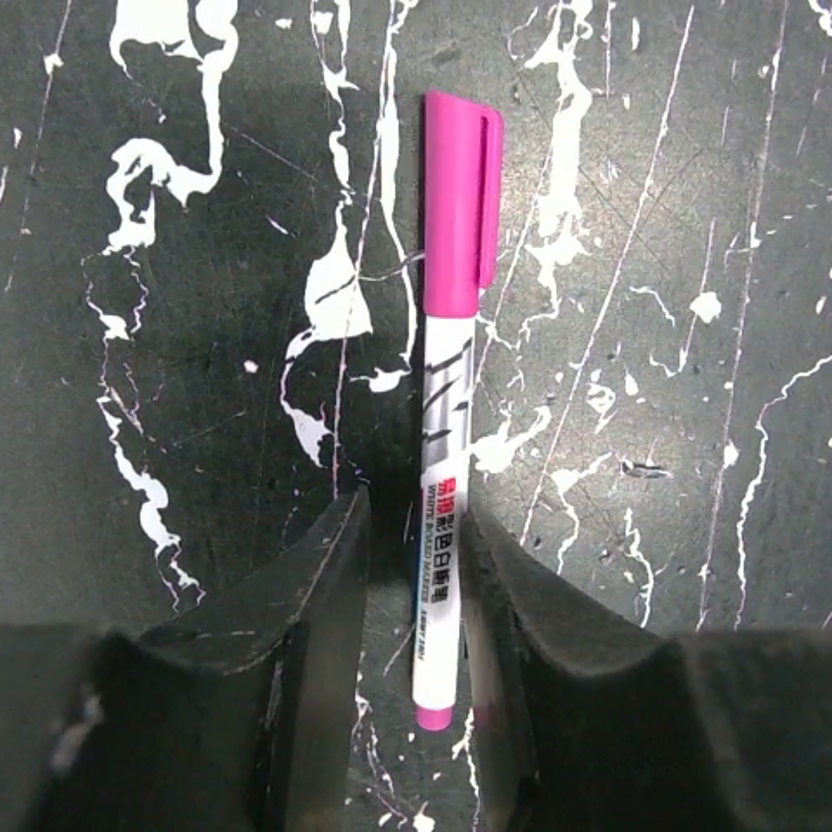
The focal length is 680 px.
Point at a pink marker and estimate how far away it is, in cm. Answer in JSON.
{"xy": [463, 130], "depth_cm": 12.4}
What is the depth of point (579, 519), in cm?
16.0
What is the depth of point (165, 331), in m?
0.14
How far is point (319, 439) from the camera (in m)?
0.15
